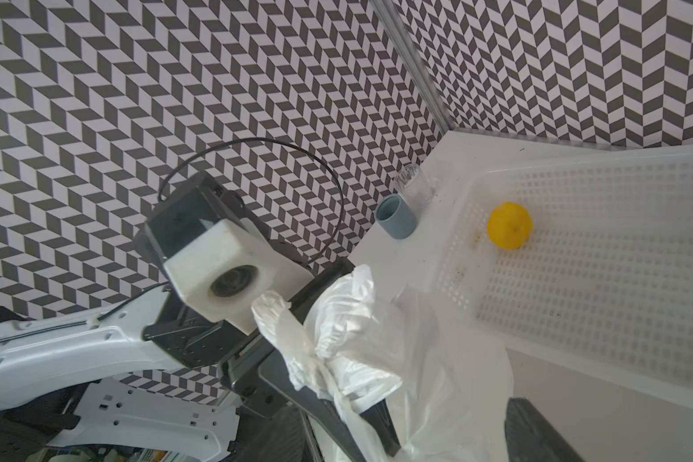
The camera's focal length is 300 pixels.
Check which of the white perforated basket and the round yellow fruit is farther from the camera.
The round yellow fruit.

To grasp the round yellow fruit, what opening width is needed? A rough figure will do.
About 7cm.

